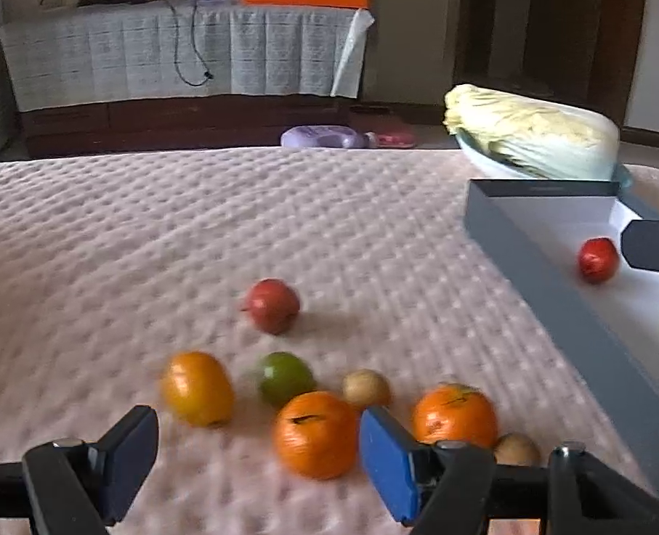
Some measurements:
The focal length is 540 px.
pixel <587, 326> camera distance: 11.5 in
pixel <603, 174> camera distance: 20.3 in
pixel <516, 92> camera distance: 119.1 in
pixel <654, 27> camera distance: 86.6 in
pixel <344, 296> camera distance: 14.0 in
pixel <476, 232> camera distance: 16.9 in
